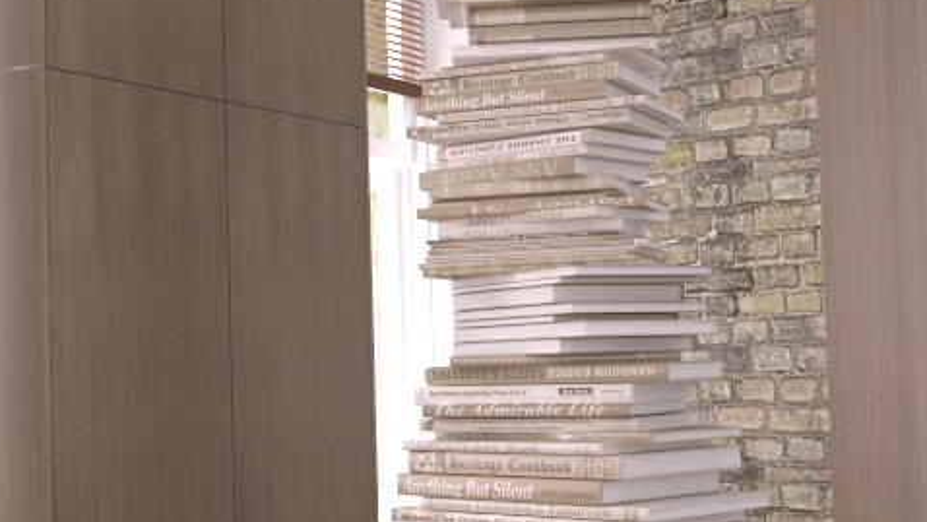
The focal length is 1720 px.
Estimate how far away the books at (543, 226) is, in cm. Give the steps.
Opposite edges: (438, 230), (648, 226)
Real size ≈ 44.1 cm
Size in pixels = √((648 - 438)² + (230 - 226)²) = 210 px
Distance from the camera = focal length × real size / size in pixels = 1720 × 44.1 / 210 = 361.2 cm
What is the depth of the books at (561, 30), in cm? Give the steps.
Opposite edges: (468, 36), (654, 25)
Real size ≈ 39.2 cm
Size in pixels = √((654 - 468)² + (36 - 25)²) = 186 px
Distance from the camera = focal length × real size / size in pixels = 1720 × 39.2 / 186 = 362.5 cm
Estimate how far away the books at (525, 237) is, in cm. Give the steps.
Opposite edges: (427, 240), (619, 232)
Real size ≈ 40.1 cm
Size in pixels = √((619 - 427)² + (240 - 232)²) = 192 px
Distance from the camera = focal length × real size / size in pixels = 1720 × 40.1 / 192 = 359.2 cm
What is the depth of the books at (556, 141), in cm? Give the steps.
Opposite edges: (444, 145), (665, 148)
Real size ≈ 46.0 cm
Size in pixels = √((665 - 444)² + (148 - 145)²) = 221 px
Distance from the camera = focal length × real size / size in pixels = 1720 × 46.0 / 221 = 358.0 cm
